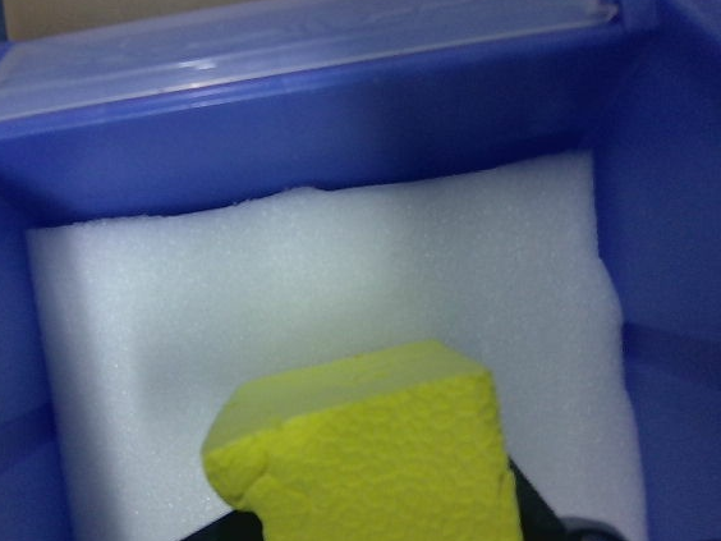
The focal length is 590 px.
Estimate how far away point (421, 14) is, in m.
0.148
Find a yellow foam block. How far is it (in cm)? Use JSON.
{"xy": [377, 476], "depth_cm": 11.8}
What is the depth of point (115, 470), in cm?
18.1
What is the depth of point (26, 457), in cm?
16.5
